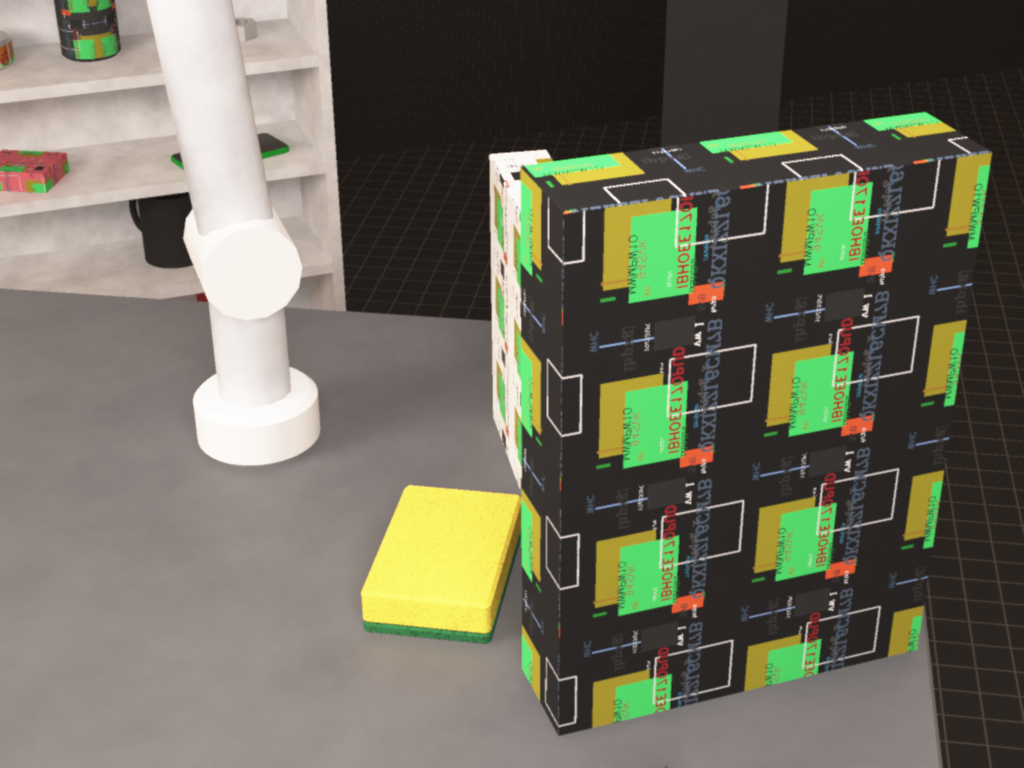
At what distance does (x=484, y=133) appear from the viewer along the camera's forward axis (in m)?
3.422

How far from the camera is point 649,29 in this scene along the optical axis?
344.1 cm

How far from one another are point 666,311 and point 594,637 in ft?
0.546

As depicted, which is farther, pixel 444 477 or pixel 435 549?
pixel 444 477

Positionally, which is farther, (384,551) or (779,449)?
(384,551)

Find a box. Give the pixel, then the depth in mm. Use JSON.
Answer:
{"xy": [736, 407], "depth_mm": 699}

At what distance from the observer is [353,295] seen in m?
2.768

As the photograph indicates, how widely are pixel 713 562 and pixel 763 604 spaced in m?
0.042

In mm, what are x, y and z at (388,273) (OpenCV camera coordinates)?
(-221, -198, 2845)

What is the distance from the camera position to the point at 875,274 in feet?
2.263

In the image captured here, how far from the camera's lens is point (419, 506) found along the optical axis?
88.4cm

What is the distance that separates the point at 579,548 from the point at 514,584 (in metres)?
0.163

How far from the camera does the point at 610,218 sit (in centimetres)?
63.3

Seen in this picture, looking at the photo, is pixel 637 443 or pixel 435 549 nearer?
pixel 637 443

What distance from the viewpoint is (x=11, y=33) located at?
2.051 m

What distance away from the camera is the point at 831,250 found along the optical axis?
2.218 ft

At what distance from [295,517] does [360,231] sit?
83.60 inches

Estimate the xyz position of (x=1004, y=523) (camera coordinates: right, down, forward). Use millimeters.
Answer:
(665, 188, 2147)
